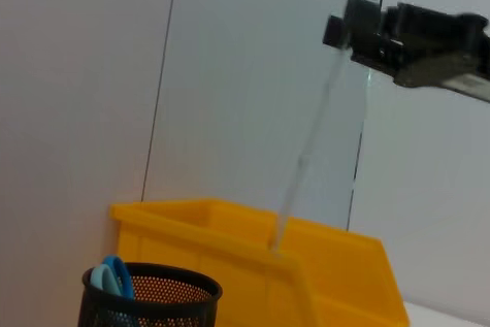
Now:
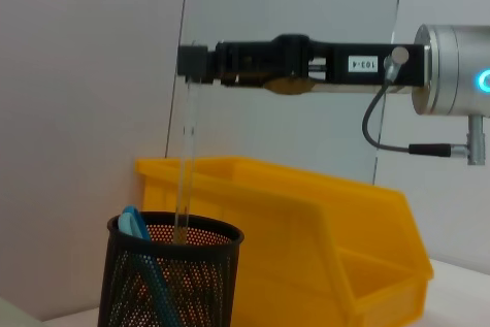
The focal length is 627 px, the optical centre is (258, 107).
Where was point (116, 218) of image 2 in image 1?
[90, 270]
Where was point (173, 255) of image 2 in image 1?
[151, 312]
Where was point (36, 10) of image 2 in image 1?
[15, 54]
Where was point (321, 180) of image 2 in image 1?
[298, 225]
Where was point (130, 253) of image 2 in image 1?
[105, 309]
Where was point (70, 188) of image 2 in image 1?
[43, 234]
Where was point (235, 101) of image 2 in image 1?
[213, 143]
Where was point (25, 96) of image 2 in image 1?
[0, 141]
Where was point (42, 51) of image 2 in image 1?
[20, 94]
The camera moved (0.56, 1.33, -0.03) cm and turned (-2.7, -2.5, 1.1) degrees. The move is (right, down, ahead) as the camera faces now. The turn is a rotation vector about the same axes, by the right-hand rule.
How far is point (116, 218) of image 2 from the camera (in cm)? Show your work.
In image 1: (90, 270)
Lens distortion: small
With the camera's turn undone = (90, 270) rotated by (2.7, 2.5, -1.1) degrees = (123, 240)
Disparity in y = 240 - 218 = 22 px
Pixels from centre = 240 - 107 = 133 px
Depth = (focal length · move down - pixels from centre · move ahead) / disparity = (627 · 1.33 - 133 · (-0.03)) / 22 = (833.91 - (-3.99)) / 22 = 837.9 / 22 = 38.1 cm
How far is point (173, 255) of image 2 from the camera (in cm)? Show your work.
In image 1: (151, 312)
Lens distortion: small
With the camera's turn undone = (151, 312) rotated by (2.7, 2.5, -1.1) degrees = (184, 280)
Disparity in y = 280 - 255 = 25 px
Pixels from centre = 280 - 107 = 173 px
Depth = (focal length · move down - pixels from centre · move ahead) / disparity = (627 · 1.33 - 173 · (-0.03)) / 25 = (833.91 - (-5.19)) / 25 = 839.1 / 25 = 33.6 cm
